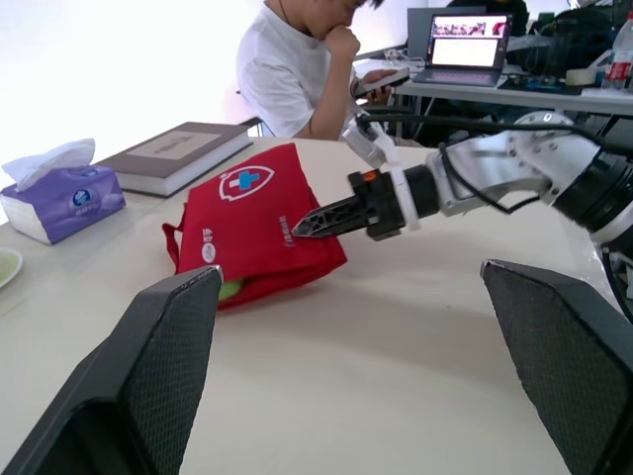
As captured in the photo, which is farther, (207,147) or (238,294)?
(207,147)

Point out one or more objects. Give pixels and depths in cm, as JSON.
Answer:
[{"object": "white shirt", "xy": [296, 69], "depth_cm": 98.6}, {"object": "pouch", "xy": [247, 213], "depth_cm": 37.6}]

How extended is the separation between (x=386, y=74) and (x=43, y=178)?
1073 mm

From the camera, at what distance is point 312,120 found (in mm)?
972

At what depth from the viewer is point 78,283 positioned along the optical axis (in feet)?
1.394

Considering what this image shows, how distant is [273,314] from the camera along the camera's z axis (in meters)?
0.370

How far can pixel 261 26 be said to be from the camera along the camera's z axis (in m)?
0.943

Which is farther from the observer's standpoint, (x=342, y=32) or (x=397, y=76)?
(x=397, y=76)

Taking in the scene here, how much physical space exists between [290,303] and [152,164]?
1.302 ft

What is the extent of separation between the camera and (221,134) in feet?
2.435

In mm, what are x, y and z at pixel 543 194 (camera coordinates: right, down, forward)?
(184, -37, 317)

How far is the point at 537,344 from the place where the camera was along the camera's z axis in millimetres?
79

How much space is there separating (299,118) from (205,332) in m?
0.931

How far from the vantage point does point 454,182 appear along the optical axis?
1.052 feet

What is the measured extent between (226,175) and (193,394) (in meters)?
0.355

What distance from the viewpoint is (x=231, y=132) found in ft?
2.469

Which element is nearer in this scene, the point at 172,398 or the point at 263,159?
the point at 172,398

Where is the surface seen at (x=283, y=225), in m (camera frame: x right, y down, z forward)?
(-0.034, -0.013, 0.367)
